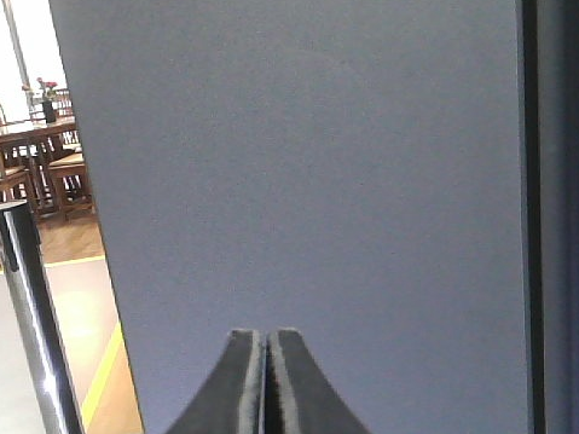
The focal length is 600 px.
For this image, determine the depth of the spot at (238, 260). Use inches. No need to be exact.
21 in
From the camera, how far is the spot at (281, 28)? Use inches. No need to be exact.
18 in
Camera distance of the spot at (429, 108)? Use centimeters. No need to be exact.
47 cm
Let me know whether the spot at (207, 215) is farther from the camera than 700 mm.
no
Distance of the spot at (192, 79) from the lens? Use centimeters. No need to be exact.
48 cm
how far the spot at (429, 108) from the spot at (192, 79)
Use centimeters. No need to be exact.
19 cm
